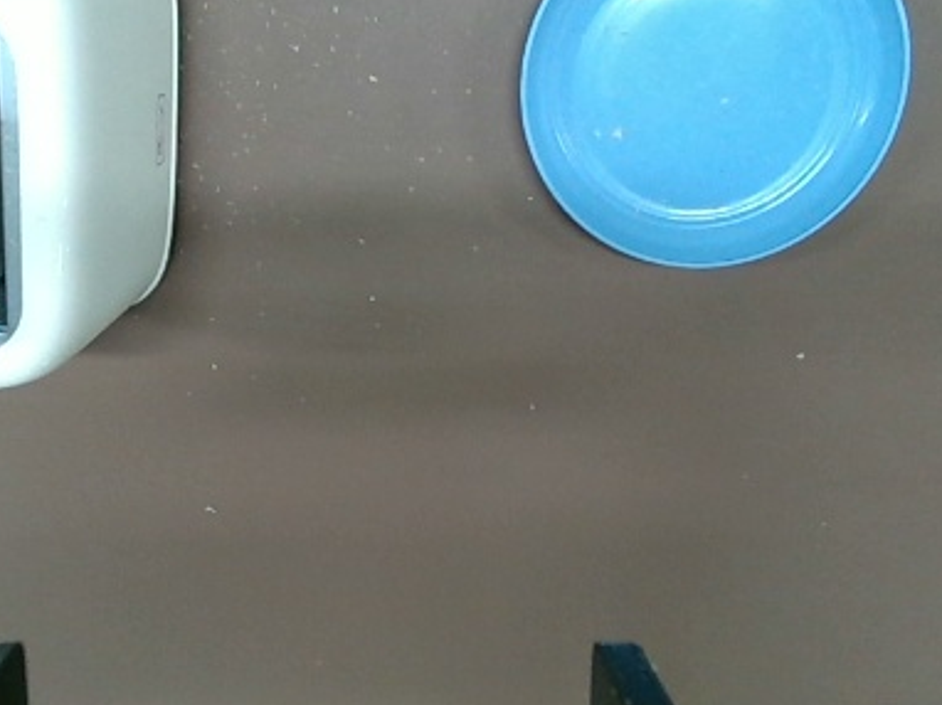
Query: Would lifting the blue plate at <718, 57> straight up in the picture leave it on the right side of the image?
Result: Yes
Query: If you cut the picture in two and binned the half without the blue plate at <718, 57>, which half, left or right, did you bin?
Result: Left
